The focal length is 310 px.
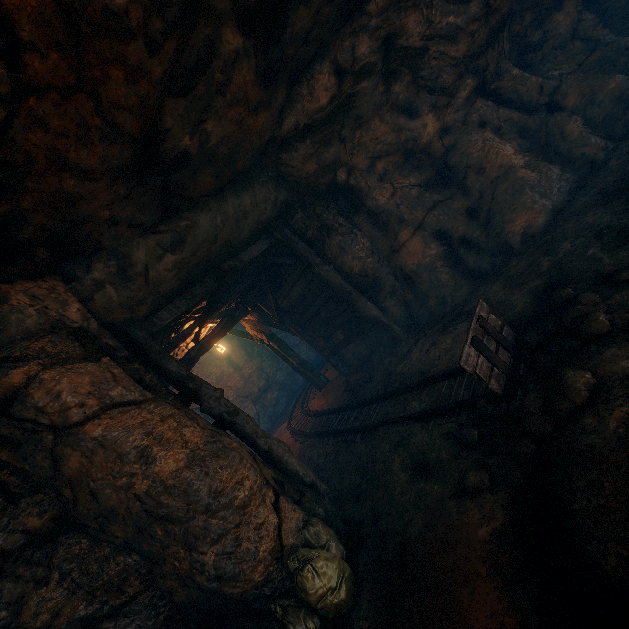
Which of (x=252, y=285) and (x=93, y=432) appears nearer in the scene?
(x=93, y=432)

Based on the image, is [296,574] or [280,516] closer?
[296,574]

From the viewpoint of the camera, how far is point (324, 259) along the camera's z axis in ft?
26.7

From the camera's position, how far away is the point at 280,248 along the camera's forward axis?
7953mm

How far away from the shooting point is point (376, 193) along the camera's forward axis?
293 inches

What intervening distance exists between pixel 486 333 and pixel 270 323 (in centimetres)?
777

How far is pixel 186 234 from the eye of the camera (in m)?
5.45

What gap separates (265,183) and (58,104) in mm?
4741

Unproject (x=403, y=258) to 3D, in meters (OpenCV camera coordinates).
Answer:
(2.11, -1.32, 7.48)

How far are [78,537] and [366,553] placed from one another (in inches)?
132

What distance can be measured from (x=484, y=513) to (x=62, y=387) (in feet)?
14.3

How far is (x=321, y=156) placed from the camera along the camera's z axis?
6746 mm

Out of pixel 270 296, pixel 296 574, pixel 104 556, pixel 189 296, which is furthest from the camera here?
pixel 270 296

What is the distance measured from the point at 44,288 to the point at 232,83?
3.37 m

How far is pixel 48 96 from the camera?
2.34 m

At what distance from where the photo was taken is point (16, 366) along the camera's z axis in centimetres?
338

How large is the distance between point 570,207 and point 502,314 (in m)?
2.57

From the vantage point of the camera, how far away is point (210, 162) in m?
4.61

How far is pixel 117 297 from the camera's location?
14.7 ft

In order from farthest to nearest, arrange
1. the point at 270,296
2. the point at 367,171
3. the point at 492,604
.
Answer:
the point at 270,296, the point at 367,171, the point at 492,604

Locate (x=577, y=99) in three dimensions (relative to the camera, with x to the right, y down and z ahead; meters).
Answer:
(5.27, -4.30, 6.30)

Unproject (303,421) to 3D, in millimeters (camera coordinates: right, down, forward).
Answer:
(-370, 3491, 10297)

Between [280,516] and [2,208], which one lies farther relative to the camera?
[280,516]
